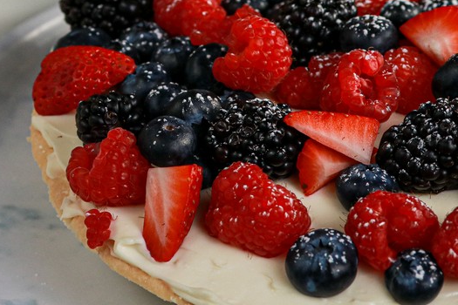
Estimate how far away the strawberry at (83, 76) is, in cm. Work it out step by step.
Opposite edges: (36, 112), (127, 55)
Real size ≈ 3.1 cm
Apparent size = √((127 − 36)² + (112 − 55)²) = 107 px
Focal length ≈ 2660 px
Distance = focal length × real size ÷ apparent size = 2660 × 3.1 ÷ 107 = 77.1 cm
